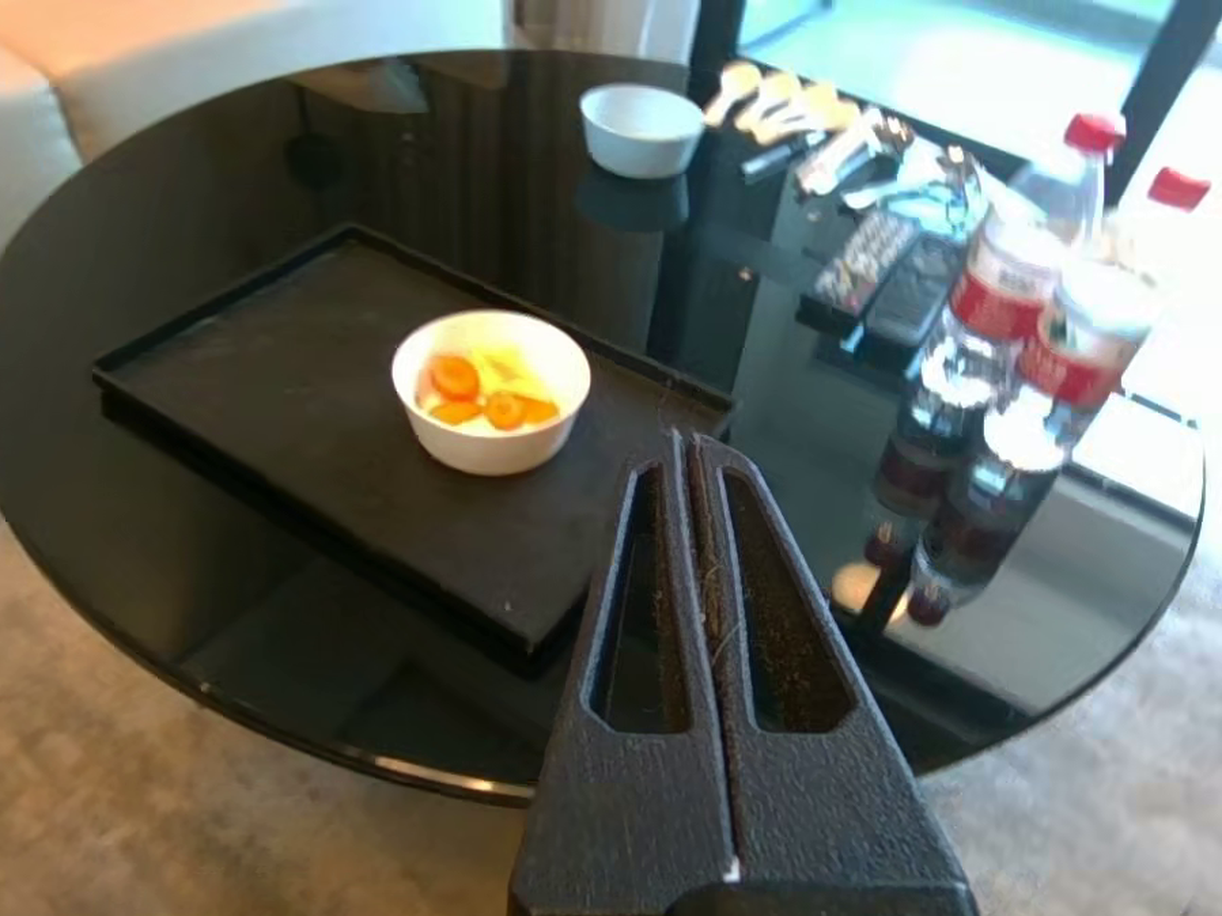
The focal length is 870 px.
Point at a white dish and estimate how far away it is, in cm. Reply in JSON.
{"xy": [484, 450], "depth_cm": 50.9}
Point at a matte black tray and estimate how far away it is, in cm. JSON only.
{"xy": [254, 385], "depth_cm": 56.9}
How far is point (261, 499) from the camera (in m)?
0.510
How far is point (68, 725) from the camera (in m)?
0.831
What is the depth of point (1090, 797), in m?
0.899
